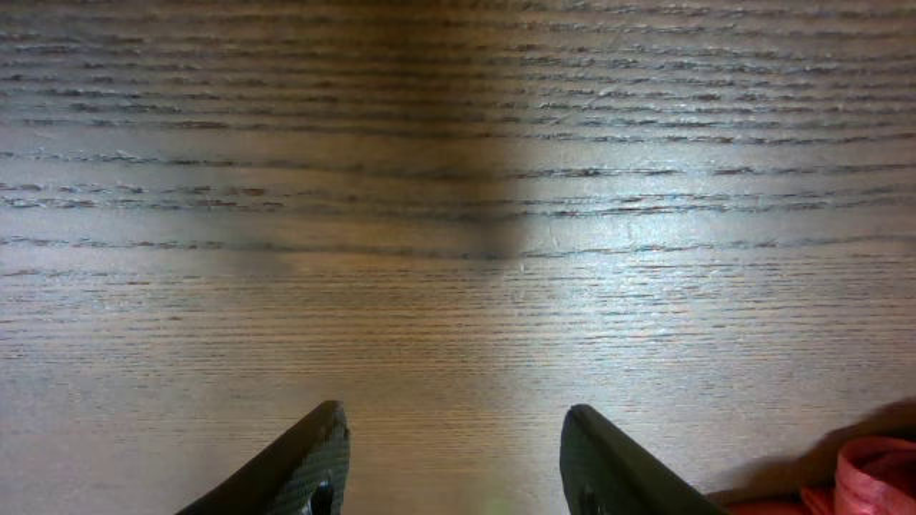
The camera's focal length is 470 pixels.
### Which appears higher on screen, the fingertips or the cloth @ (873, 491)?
The fingertips.

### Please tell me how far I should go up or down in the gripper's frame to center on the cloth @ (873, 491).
2.5in down.

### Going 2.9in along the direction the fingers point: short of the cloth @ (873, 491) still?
Nope.

